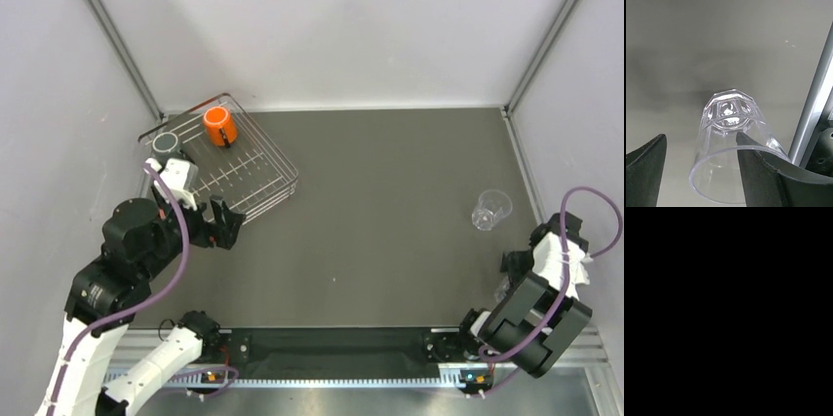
What distance lies between the grey frame rail near [822, 93] and the tips of the gripper? Round it.
Answer:
0.11 meters
